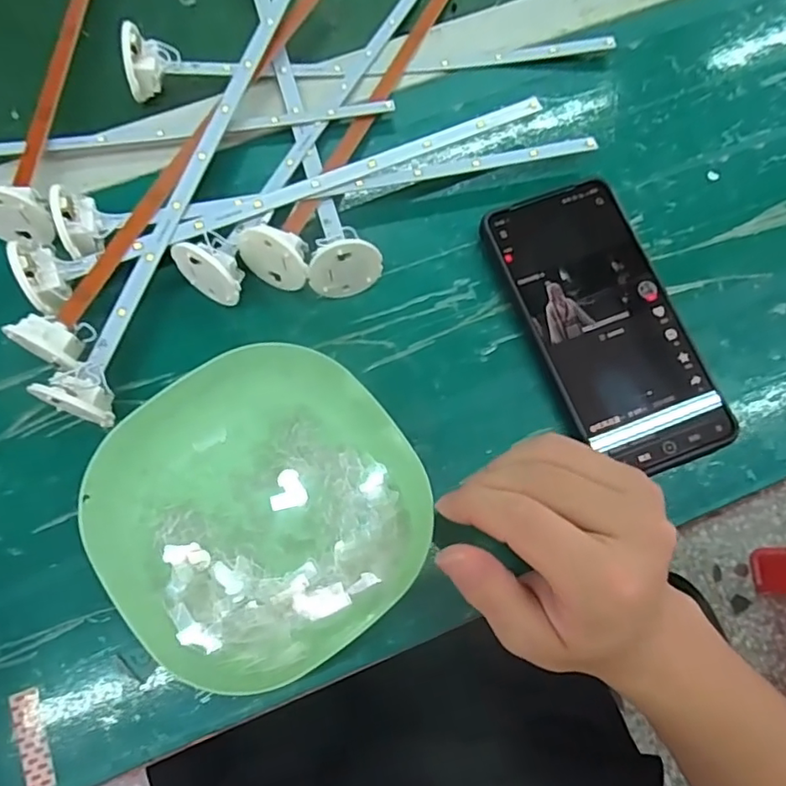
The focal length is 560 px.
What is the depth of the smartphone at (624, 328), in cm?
29.9
